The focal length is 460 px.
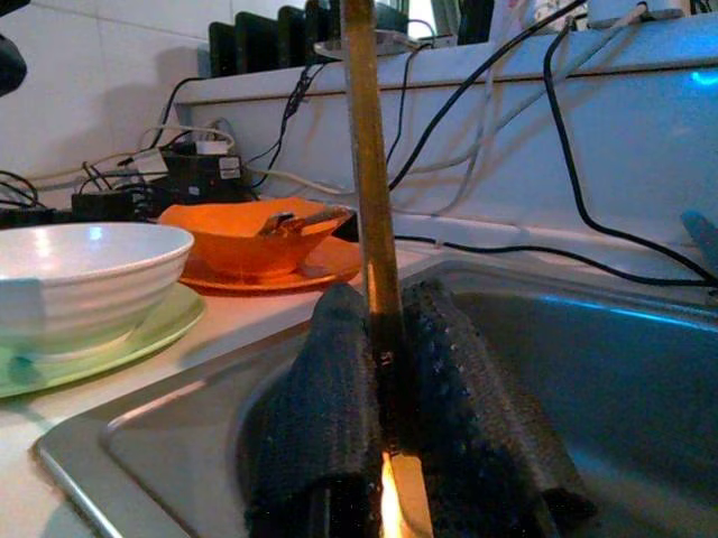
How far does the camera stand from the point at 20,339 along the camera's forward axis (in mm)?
257

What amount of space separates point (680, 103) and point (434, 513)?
467 mm

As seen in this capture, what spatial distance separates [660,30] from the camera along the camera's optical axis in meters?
0.378

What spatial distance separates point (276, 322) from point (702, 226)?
0.351 metres

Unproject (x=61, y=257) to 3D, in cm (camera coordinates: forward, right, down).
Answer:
(33.5, -22.3, -0.5)

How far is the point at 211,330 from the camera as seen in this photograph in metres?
0.348

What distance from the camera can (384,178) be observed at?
8.7 centimetres

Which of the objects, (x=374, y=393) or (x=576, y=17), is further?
(x=576, y=17)

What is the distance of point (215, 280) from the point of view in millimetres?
431

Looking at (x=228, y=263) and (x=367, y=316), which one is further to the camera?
(x=228, y=263)

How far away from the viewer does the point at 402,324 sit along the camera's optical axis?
8.4 cm

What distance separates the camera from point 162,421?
0.233m

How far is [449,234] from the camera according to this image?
56.8 centimetres

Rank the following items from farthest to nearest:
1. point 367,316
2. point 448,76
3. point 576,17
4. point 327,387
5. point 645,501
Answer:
point 448,76, point 576,17, point 645,501, point 367,316, point 327,387

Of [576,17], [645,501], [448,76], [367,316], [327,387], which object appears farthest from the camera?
[448,76]

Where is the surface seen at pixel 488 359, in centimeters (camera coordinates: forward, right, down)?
(6.9, 2.0, 1.5)

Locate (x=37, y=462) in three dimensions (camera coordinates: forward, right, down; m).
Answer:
(0.203, -0.146, 0.091)

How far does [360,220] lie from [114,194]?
0.604m

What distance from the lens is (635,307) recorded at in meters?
0.382

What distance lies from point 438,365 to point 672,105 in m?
0.454

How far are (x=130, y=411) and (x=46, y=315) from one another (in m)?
0.072

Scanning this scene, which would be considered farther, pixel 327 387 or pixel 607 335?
pixel 607 335
